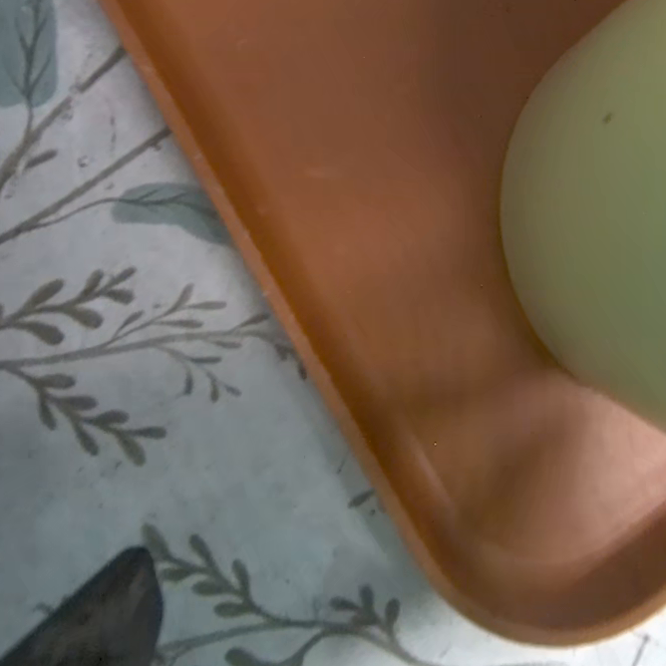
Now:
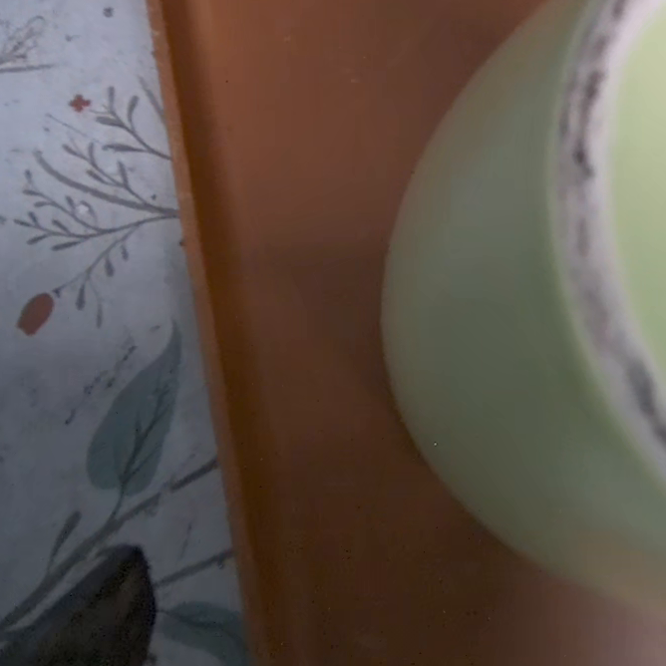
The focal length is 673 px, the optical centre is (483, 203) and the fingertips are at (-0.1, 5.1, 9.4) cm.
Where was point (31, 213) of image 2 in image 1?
out of view
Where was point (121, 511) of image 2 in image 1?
[35, 122]
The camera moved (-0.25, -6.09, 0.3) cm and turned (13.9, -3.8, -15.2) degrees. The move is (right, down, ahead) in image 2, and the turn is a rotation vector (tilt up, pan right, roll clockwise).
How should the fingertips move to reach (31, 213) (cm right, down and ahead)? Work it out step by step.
Same point in image 1: out of view, so can't triangulate
Estimated depth ≈ 14.4 cm
Right of the camera = (x - centre x) × depth / focal length = (31 - 483) × 14.4 / 673 = -9.7 cm
Down from the camera = (y - centre y) × depth / focal length = (213 - 203) × 14.4 / 673 = 0.2 cm
Offset = (right, down, depth) - fingertips = (-9.7, 0.2, 14.4) - (-0.1, 5.1, 9.4) = (-9.6, -4.9, 5.0) cm
Between the fingers? no
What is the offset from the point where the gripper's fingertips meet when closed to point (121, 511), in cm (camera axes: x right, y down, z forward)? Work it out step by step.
Same point in image 1: (35, 122)
Lens distortion: small
Corrected for the turn = (35, 122) rotated by (-13.9, 3.8, 15.2) degrees = (118, 181)
Disparity in y = 181 - 511 = -330 px
Pixels from centre = 181 - 203 = -22 px
Depth = (focal length × move down - pixels from centre × move ahead) / disparity = (673 × (-6.09) - (-22) × 0.3) / (-330) = (-4098.57 - (-6.6)) / (-330) = -4091.97 / (-330) = 12.4 cm
Right of the camera ≈ -6.7 cm
Down from the camera ≈ 5.3 cm
Offset = (right, down, depth) - fingertips = (-6.7, 5.3, 12.4) - (-0.1, 5.1, 9.4) = (-6.6, 0.2, 3.0) cm
Between the fingers? no
